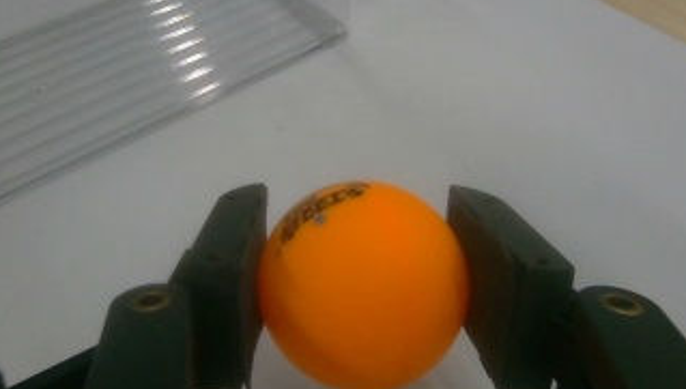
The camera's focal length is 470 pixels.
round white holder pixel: Not found
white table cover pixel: <609, 147>
